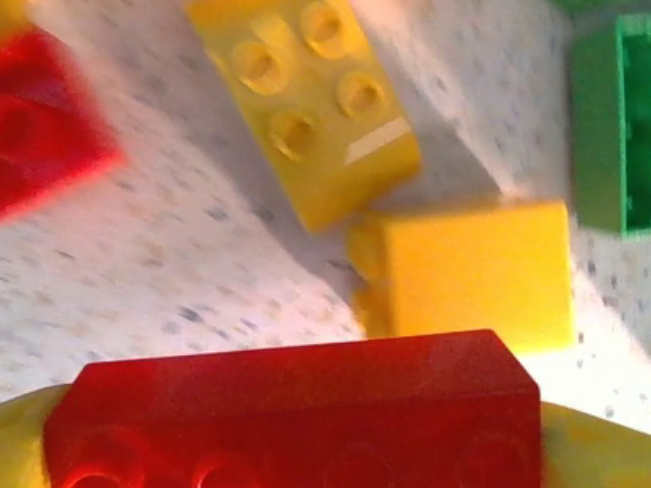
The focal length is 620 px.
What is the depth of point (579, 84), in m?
0.150
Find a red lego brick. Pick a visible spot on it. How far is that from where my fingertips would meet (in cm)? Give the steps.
Where the fingertips would meet: at (300, 435), depth ≈ 9.3 cm
Red lego brick: at (378, 463), depth ≈ 6.7 cm
Forward = object depth - fingertip depth = 6.7 - 9.3 = -2.6 cm
Right of the fingertips ≈ 0.8 cm
Down from the fingertips ≈ -0.6 cm
Straight-line distance = sqrt(forward^2 + right^2 + down^2) = sqrt((-2.6)^2 + 0.8^2 + (-0.6)^2) = 2.8 cm
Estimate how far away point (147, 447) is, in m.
0.072
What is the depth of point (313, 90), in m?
0.131
